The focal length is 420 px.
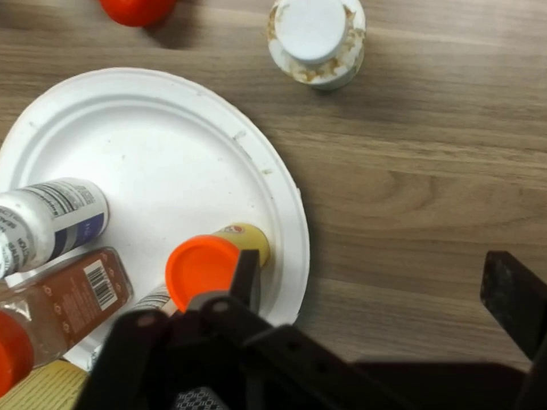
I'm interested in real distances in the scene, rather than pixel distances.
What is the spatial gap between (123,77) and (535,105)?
237 millimetres

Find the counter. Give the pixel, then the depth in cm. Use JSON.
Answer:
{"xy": [441, 170], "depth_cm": 24.7}

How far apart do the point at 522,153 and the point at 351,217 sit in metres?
0.106

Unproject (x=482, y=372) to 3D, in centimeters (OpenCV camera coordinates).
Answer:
(4.6, 3.7, 9.0)

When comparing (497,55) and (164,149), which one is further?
(164,149)

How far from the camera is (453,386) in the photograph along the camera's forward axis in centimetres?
8.6

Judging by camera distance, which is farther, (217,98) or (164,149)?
(164,149)

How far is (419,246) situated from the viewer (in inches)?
10.23

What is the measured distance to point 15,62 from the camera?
0.286m

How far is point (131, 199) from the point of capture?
0.291 metres

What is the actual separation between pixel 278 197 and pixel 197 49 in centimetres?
10.4

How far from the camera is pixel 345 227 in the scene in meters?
0.267

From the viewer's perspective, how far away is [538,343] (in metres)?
0.122

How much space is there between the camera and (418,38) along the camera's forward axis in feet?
0.767

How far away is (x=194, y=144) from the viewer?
0.270 meters

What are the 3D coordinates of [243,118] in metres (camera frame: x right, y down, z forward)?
(-0.017, -0.050, 0.242)

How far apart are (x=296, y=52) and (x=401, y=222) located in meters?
0.143
